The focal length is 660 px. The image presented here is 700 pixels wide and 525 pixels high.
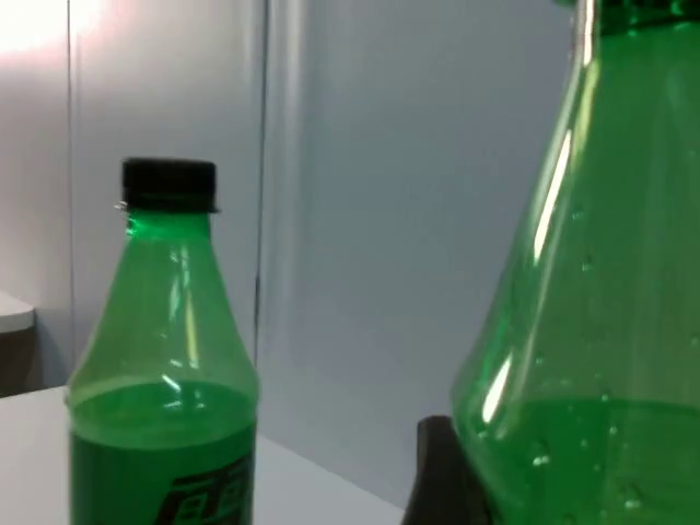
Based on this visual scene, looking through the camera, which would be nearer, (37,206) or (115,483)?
(115,483)

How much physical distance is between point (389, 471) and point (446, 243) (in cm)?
17.2

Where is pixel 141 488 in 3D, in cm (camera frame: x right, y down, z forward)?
(-6.1, 6.1, 19.9)

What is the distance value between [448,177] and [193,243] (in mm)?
251

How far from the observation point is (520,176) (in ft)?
1.277

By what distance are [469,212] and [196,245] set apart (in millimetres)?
242

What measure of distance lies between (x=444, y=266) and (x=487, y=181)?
62 mm

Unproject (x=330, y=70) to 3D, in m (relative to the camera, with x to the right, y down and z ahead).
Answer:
(-0.013, -0.158, 0.499)

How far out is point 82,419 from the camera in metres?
0.204

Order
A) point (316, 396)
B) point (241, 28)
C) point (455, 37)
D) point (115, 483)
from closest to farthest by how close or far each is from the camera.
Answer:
point (115, 483) < point (455, 37) < point (316, 396) < point (241, 28)

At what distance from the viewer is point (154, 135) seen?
687 millimetres

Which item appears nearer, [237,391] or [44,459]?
[237,391]

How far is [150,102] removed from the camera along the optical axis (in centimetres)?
68.8

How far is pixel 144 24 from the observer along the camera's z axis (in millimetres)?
685

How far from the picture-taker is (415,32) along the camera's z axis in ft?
1.446

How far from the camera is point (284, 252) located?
0.551 metres

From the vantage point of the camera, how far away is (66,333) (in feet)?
2.922

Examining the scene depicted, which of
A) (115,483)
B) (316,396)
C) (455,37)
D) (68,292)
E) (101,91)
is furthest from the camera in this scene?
(68,292)

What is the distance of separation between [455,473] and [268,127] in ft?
1.626

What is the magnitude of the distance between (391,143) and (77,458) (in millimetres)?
316

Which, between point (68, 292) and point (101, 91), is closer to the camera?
point (101, 91)

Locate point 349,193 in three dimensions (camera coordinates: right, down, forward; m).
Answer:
(0.001, -0.066, 0.493)

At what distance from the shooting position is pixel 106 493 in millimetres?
198
